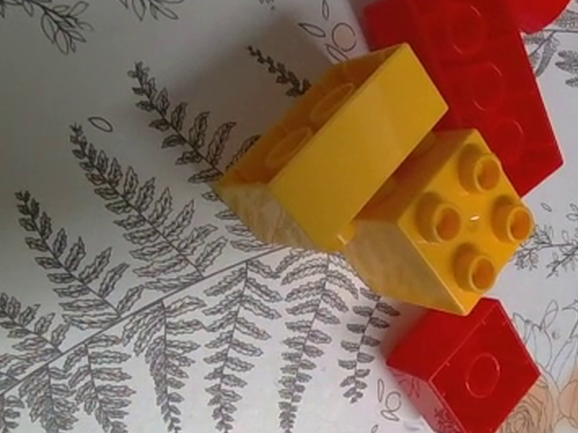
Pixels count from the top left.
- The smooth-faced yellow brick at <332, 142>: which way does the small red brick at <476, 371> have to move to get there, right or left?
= left
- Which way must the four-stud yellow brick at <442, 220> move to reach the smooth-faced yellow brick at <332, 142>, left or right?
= left
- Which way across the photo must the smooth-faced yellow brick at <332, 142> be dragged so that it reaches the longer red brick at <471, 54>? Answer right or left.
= right
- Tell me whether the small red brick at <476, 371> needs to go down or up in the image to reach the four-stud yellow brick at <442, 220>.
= up
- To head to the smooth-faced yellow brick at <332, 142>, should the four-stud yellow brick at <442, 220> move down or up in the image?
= up
